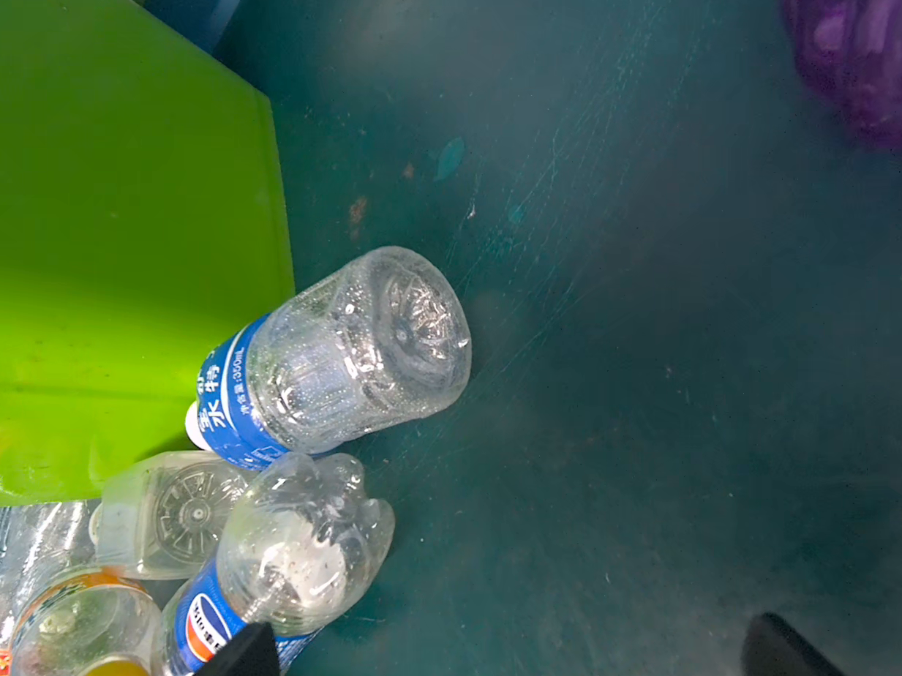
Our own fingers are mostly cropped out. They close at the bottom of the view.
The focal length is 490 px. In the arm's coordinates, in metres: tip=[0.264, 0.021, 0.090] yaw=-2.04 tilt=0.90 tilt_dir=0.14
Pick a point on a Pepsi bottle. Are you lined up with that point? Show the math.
Pepsi bottle: pixel (283, 569)
Going straight down, the gripper lands at: (640, 579)
Offset right in the picture ≈ -0.116 m
Offset up in the picture ≈ 0.001 m
Picture right, in the arm's axes = (cos(yaw), sin(yaw)) = (cos(-2.04), sin(-2.04)) = (-0.452, -0.892)
Picture up, in the arm's axes = (-sin(yaw), cos(yaw)) = (0.892, -0.452)
Move = offset right × picture right + offset up × picture up = -0.116 × (-0.452, -0.892) + 0.001 × (0.892, -0.452) = (0.053, 0.103) m
Target = tip + move = (0.264, 0.021) + (0.053, 0.103) = (0.317, 0.124) m
Length of the move = √(0.053² + 0.103²) = 0.116 m
Lined up (within 0.02 m)? 0.116 ≥ 0.02, so no
